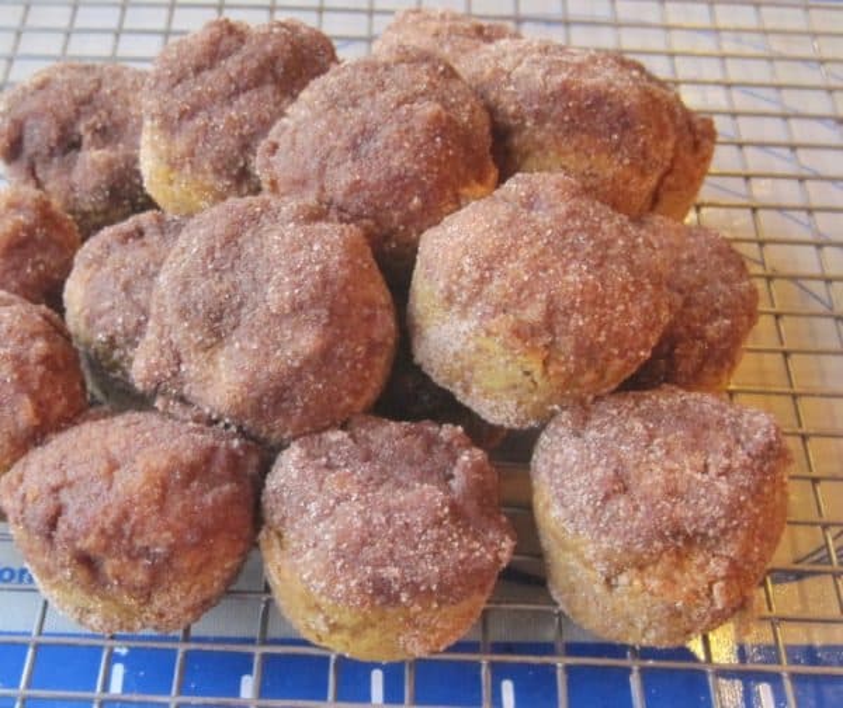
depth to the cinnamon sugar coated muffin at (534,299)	280 millimeters
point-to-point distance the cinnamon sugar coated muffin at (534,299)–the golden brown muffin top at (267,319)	47 millimeters
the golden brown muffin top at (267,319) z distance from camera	282 millimeters
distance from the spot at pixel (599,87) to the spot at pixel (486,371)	69 millimeters
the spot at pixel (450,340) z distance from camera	285 millimeters
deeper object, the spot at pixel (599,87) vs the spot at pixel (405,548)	the spot at pixel (599,87)
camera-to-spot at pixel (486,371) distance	284 millimeters
